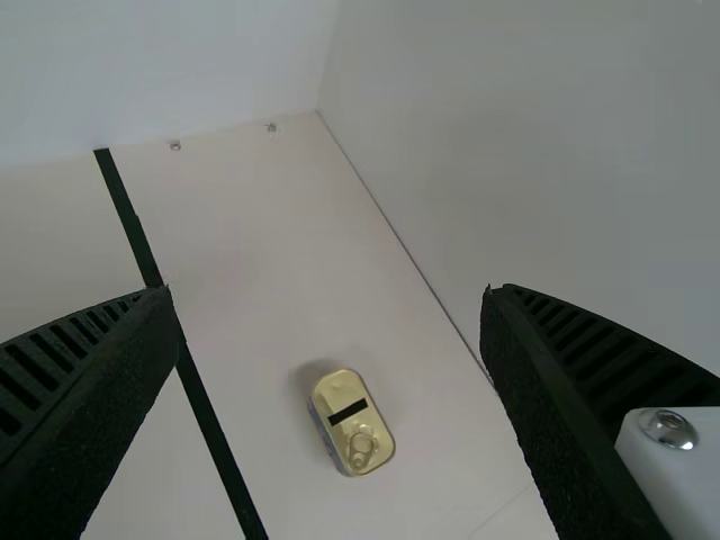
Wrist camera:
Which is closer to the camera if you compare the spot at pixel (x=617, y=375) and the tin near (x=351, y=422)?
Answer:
The spot at pixel (x=617, y=375), I think.
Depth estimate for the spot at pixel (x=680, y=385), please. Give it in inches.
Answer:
2.8 in.
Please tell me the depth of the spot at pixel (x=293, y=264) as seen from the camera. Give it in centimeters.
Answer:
The camera is 55.7 cm from the spot at pixel (x=293, y=264).
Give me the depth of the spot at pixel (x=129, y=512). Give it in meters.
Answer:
Maybe 0.390 m.
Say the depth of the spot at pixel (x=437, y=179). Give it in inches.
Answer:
The camera is 20.4 in from the spot at pixel (x=437, y=179).
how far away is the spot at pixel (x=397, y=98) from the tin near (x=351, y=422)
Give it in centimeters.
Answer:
My estimate is 37.3 cm.
